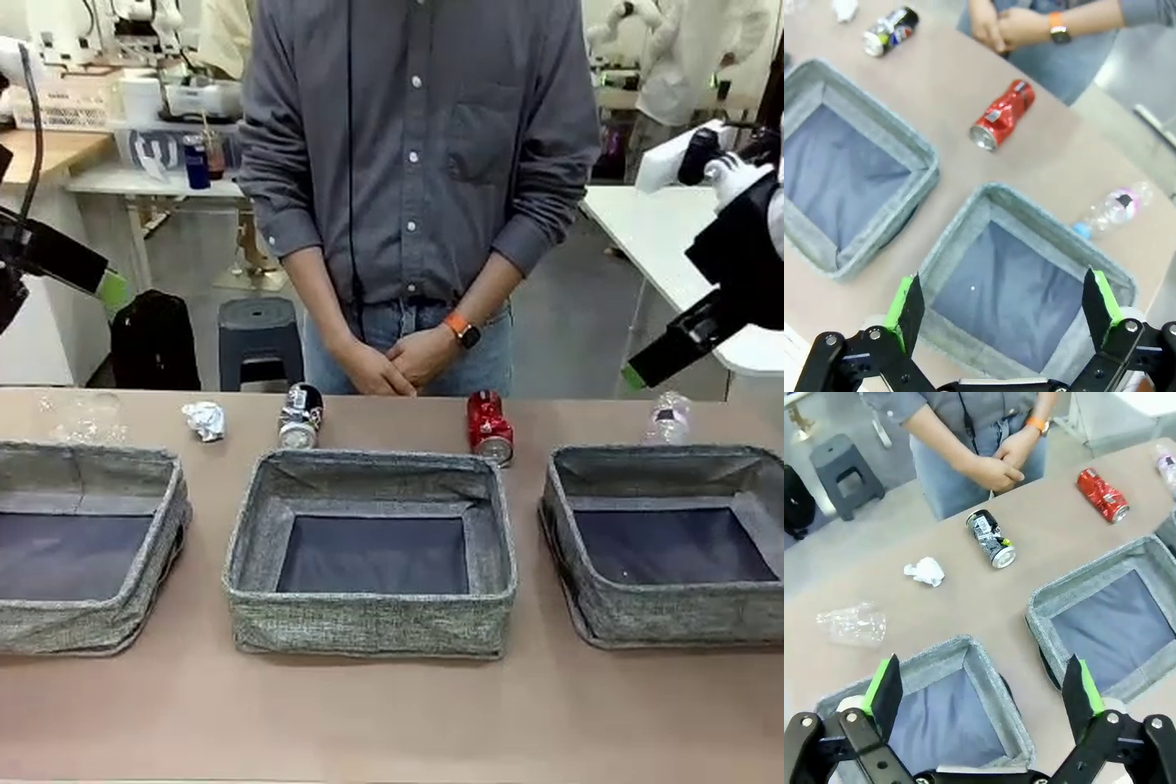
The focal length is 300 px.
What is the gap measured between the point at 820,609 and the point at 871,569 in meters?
0.14

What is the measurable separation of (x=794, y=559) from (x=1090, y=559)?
1.83 m

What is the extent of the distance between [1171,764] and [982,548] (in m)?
0.53

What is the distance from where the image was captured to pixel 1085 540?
0.57m

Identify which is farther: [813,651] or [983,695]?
[813,651]

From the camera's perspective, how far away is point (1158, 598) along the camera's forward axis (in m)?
0.49

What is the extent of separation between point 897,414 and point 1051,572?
16.70 inches

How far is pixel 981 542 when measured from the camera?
0.54 m

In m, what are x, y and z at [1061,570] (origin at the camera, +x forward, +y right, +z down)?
(0.544, 0.153, -0.033)

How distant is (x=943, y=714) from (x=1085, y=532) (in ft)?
1.44

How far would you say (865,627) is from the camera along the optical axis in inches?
20.43

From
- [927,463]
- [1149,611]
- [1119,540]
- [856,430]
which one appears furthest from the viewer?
[856,430]

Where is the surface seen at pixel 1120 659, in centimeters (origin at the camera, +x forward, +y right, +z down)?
(46.1, 24.3, 12.1)

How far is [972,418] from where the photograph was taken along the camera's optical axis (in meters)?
0.55

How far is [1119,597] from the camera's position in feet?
1.66

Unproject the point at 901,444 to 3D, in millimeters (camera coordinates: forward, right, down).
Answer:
(1804, -520, -977)

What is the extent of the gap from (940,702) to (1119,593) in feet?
1.22

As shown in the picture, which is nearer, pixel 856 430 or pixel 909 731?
pixel 909 731

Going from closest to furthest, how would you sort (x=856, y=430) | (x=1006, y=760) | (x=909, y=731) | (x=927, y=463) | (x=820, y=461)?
(x=1006, y=760) → (x=909, y=731) → (x=927, y=463) → (x=820, y=461) → (x=856, y=430)

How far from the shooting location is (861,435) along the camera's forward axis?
1.70 metres

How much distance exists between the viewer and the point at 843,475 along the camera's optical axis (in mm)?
1672

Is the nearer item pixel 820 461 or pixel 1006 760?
pixel 1006 760

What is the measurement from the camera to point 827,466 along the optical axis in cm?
146.0
